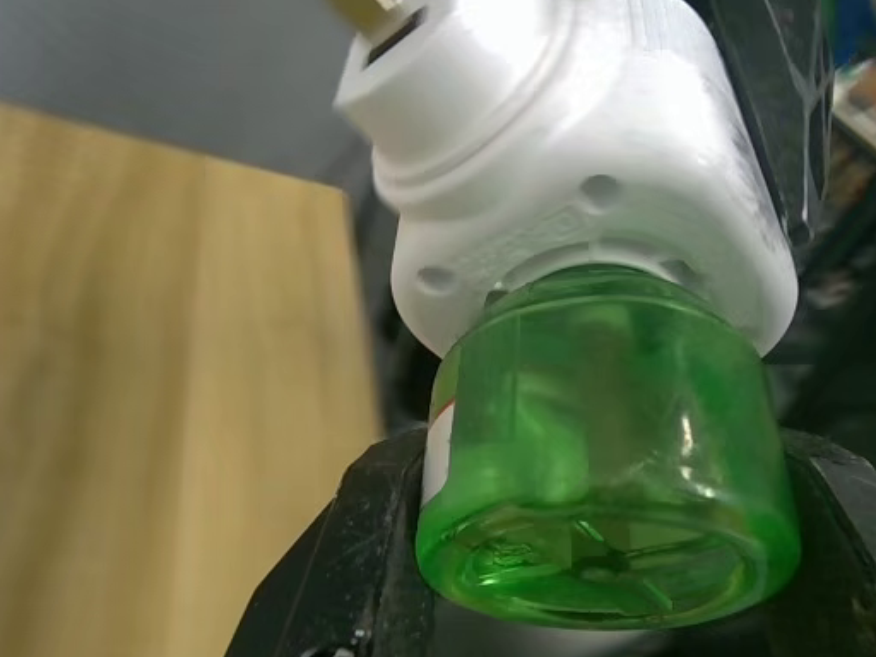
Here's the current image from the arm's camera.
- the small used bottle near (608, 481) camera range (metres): 0.062
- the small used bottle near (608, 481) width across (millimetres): 38
